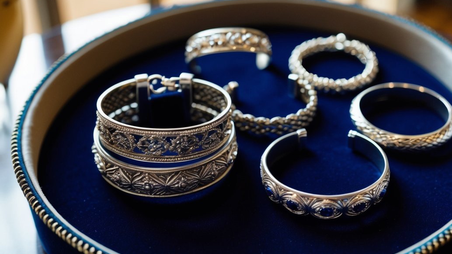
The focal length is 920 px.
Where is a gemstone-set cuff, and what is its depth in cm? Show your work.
Position in the image: (318, 200)
Edges: (262, 176), (388, 183)
Size in the image = sqrt((388 - 262)^2 + (183 - 176)^2) = 126 px
True size: about 6.1 cm
Depth = focal length * true size / size in the image = 920 * 6.1 / 126 = 44.5 cm
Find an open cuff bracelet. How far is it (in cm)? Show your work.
Position in the image: (164, 139)
Edges: (97, 121), (229, 118)
Size in the image = sqrt((229 - 97)^2 + (121 - 118)^2) = 132 px
True size: about 6.5 cm
Depth = focal length * true size / size in the image = 920 * 6.5 / 132 = 45.3 cm
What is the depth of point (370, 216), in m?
0.444
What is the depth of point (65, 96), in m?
0.519
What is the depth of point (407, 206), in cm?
44.8
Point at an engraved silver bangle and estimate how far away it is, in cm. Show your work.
Position in the image: (164, 175)
Edges: (102, 175), (231, 167)
Size in the image = sqrt((231 - 102)^2 + (175 - 167)^2) = 129 px
True size: about 6.3 cm
Depth = focal length * true size / size in the image = 920 * 6.3 / 129 = 44.9 cm
